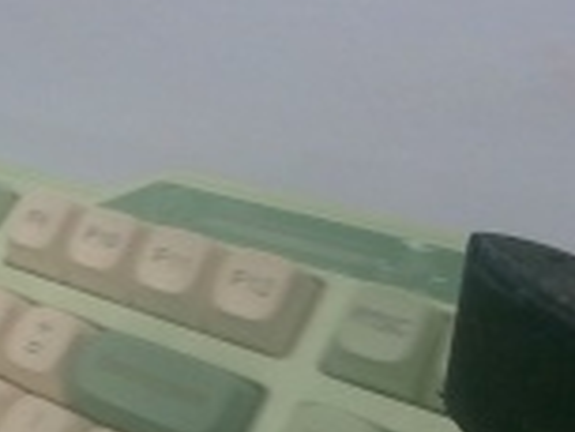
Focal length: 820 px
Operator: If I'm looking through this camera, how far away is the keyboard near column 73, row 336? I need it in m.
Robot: 0.165 m
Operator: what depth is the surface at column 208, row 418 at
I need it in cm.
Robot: 14.8 cm
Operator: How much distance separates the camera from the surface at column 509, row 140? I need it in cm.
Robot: 23.8 cm
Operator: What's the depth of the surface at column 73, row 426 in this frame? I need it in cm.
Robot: 15.4 cm
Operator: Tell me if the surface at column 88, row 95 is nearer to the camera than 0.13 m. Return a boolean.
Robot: false
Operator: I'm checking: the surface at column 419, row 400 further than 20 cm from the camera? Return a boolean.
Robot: false
